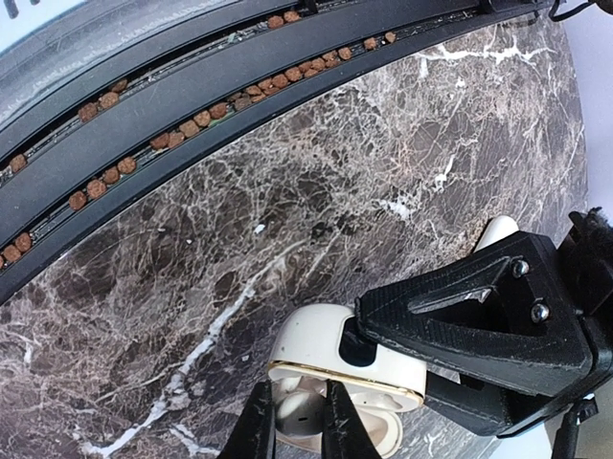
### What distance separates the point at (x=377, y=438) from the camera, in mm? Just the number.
99

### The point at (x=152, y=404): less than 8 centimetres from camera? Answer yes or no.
no

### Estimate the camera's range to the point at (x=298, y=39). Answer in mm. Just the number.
143

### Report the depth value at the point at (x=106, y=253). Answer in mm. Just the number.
124

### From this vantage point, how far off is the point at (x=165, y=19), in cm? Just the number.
11.2

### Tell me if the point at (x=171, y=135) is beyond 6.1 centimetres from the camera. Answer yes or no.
yes

